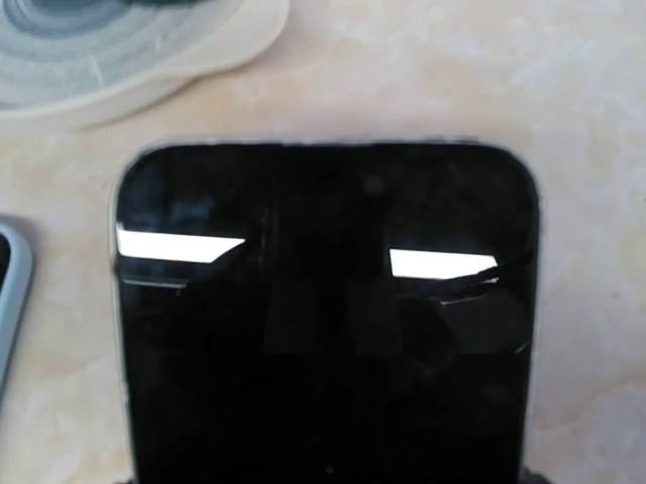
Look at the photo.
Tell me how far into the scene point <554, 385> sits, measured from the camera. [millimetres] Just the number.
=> 163
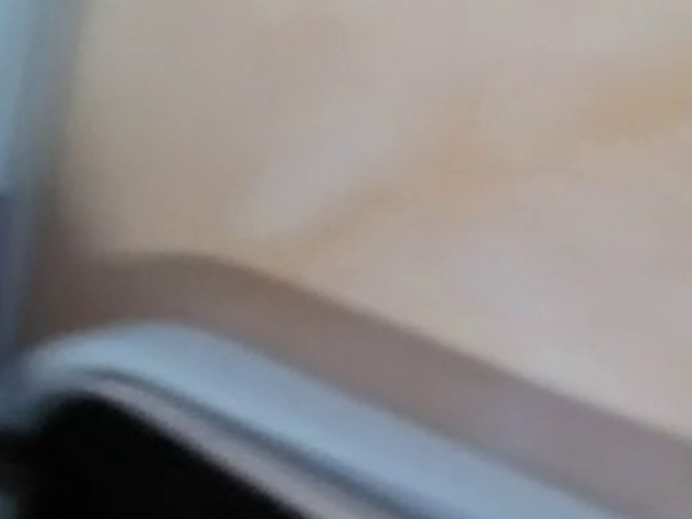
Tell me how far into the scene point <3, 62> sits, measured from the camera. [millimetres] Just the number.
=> 115
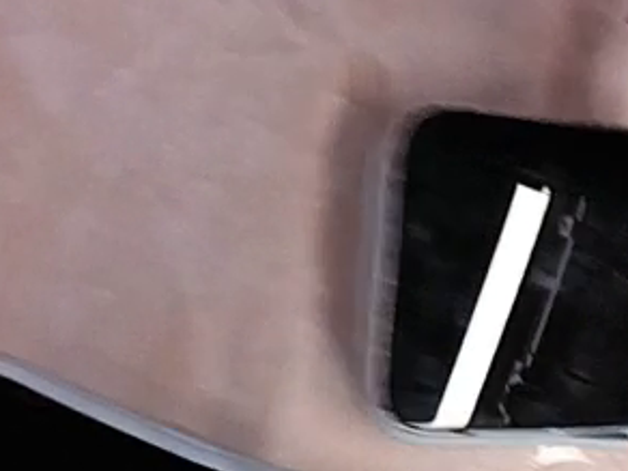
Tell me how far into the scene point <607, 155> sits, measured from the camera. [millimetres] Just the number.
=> 172
